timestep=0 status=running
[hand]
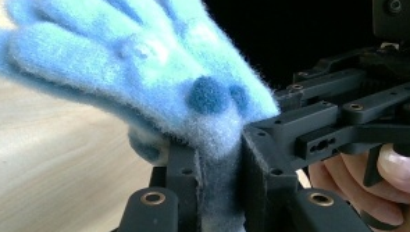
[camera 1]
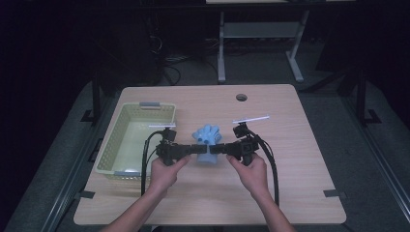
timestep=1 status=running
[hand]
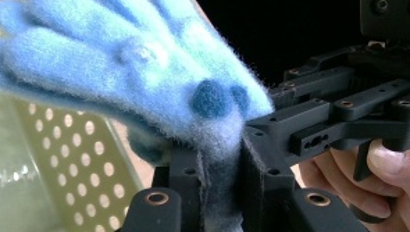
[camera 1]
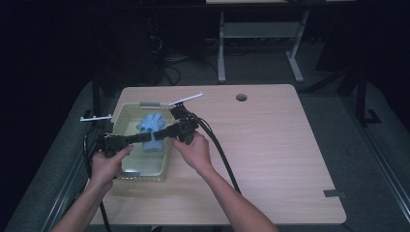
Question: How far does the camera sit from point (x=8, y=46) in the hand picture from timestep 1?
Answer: 0.077 m.

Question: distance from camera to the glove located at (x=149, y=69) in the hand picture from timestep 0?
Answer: 0.087 m.

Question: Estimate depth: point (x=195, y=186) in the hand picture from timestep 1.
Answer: 0.077 m.

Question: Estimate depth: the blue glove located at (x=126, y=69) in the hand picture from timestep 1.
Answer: 0.087 m.

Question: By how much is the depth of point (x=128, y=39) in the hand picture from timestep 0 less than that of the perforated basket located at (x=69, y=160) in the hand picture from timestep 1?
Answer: 0.113 m.

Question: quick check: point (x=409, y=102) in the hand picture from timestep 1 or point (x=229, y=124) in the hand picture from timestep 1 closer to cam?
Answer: Point (x=229, y=124) in the hand picture from timestep 1.

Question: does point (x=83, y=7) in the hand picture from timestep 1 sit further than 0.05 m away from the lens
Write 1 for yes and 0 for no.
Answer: 1

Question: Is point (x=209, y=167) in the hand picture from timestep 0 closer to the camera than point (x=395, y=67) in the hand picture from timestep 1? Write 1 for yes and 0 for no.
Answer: 1

